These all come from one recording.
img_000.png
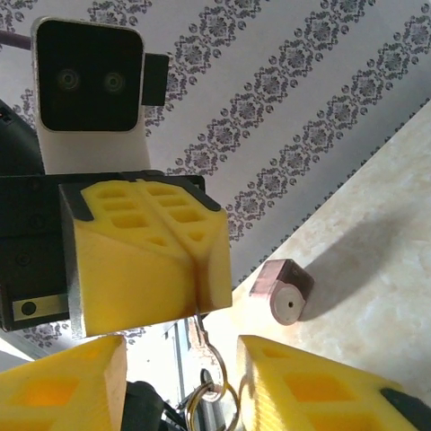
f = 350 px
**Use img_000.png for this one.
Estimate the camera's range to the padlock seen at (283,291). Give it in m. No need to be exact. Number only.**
0.48

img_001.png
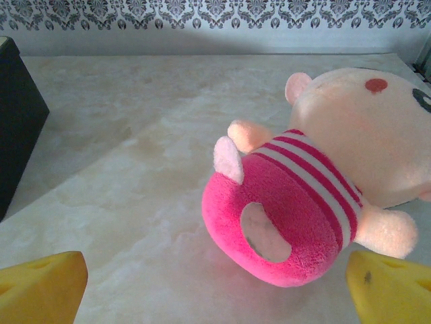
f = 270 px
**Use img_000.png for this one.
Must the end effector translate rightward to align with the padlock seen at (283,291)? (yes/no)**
yes

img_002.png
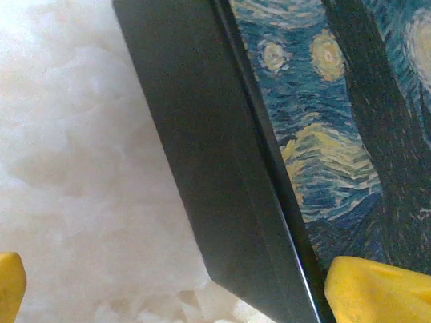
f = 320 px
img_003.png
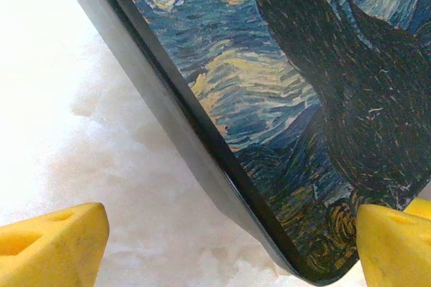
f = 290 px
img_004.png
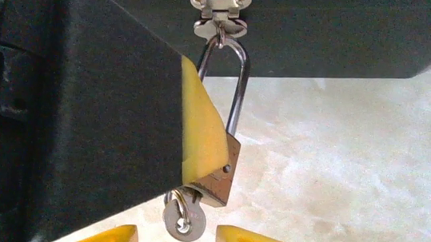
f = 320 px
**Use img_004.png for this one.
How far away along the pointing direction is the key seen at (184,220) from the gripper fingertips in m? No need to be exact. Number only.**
0.01

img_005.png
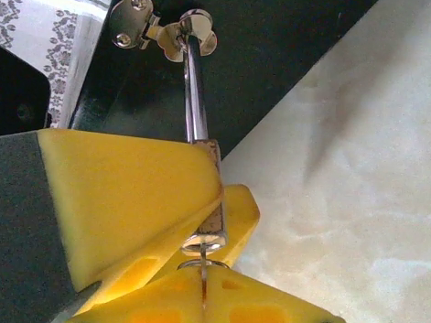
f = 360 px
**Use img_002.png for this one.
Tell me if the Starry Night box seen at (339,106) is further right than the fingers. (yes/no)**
yes

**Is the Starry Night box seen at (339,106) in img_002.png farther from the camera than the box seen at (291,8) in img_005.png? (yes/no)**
no

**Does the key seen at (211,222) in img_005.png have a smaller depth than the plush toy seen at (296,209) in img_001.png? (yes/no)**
yes

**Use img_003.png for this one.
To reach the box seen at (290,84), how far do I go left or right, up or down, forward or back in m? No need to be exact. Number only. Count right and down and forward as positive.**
0.02, -0.04, 0.02

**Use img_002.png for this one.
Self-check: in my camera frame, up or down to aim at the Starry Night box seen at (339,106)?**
up

